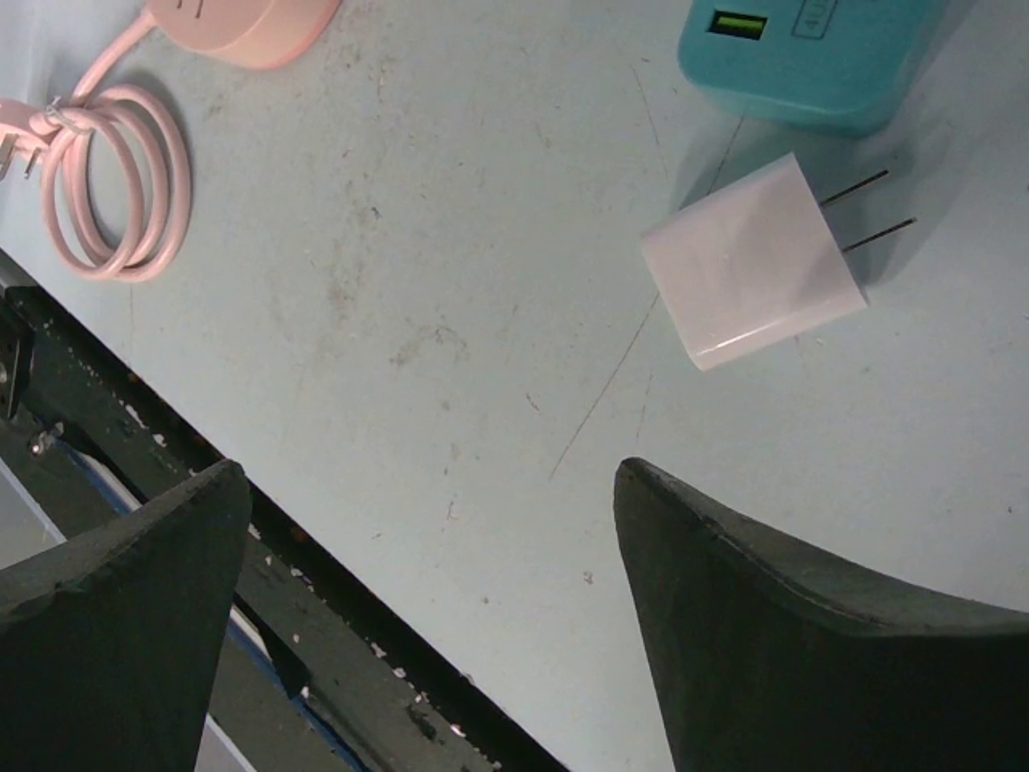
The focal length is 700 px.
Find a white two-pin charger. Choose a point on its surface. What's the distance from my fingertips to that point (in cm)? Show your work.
Where the fingertips would meet: pixel (428, 470), depth ≈ 14.9 cm
White two-pin charger: pixel (754, 262), depth ≈ 17.0 cm
Ahead = object depth - fingertip depth = 17.0 - 14.9 = 2.1 cm
Right of the fingertips ≈ 8.0 cm
Down from the fingertips ≈ -4.8 cm
Distance = sqrt(ahead^2 + right^2 + down^2) = sqrt(2.1^2 + 8.0^2 + (-4.8)^2) = 9.6 cm
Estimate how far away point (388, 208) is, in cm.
26.4
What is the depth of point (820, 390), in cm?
19.0
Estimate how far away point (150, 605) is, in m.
0.099
